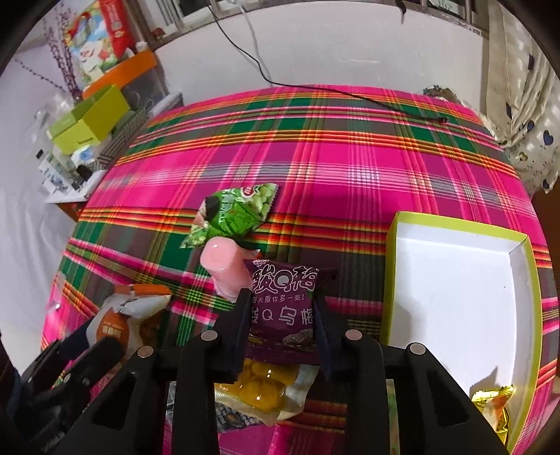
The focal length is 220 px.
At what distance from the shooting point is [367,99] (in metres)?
0.280

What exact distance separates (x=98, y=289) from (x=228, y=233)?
0.644 feet

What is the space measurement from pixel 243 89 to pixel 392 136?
538 mm

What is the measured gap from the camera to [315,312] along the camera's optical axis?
0.100 metres

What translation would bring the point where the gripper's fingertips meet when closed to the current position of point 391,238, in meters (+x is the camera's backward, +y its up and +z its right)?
(-0.002, 0.036, 0.075)

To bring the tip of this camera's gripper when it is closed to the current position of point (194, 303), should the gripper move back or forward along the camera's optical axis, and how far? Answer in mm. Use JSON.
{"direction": "forward", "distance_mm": 34}

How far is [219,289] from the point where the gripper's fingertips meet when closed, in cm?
5.5

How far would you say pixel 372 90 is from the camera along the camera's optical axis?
0.987 ft

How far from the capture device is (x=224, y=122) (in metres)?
0.312

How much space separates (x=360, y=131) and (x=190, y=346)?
280 millimetres

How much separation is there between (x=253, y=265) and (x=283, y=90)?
14.50 inches

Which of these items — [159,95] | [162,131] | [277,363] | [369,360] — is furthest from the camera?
[159,95]

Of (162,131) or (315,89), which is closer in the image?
(315,89)

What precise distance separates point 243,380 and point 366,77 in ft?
2.182

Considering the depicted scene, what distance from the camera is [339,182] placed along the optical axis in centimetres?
19.8

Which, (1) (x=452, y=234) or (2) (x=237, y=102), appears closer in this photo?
(1) (x=452, y=234)

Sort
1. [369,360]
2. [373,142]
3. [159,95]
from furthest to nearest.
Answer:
1. [159,95]
2. [373,142]
3. [369,360]

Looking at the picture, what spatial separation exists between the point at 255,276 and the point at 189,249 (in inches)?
4.04

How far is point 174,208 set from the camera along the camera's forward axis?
226mm

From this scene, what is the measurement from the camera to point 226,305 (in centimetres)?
15.9

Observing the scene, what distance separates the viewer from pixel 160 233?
21.1cm

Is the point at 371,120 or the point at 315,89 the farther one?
the point at 315,89

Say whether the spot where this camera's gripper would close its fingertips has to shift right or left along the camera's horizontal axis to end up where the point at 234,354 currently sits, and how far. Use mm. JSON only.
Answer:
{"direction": "left", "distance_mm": 18}

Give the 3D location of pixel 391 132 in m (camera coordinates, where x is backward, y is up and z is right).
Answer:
(-0.229, 0.138, 0.147)

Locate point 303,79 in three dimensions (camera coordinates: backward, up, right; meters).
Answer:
(-0.489, 0.452, 0.069)

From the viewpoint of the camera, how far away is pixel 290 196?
0.199m

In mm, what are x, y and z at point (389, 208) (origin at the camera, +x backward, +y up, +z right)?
(-173, 27, 98)
